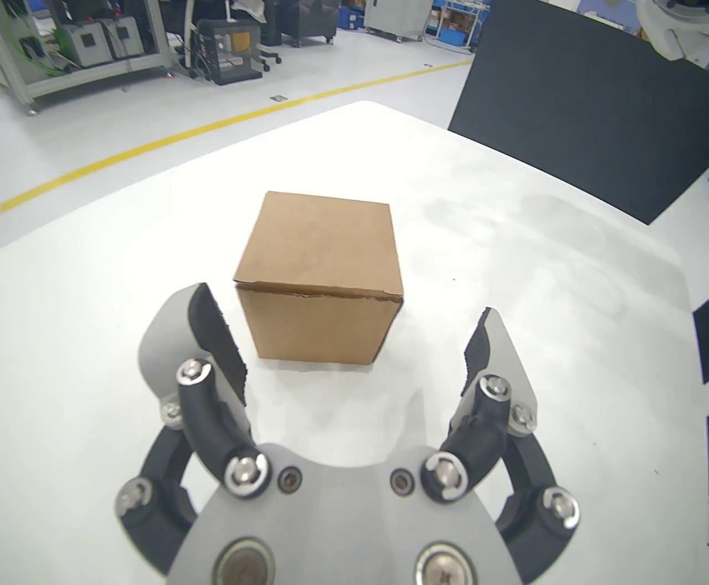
the surface at (x=524, y=19) z-depth:
0.65 metres
the surface at (x=143, y=44) z-depth:
2.01 metres
additional distance the surface at (x=289, y=117) beyond the surface at (x=498, y=242):
1.63 metres
the carton near (x=317, y=288) distance to camera:
0.13 metres
range to the surface at (x=445, y=49):
4.53 metres
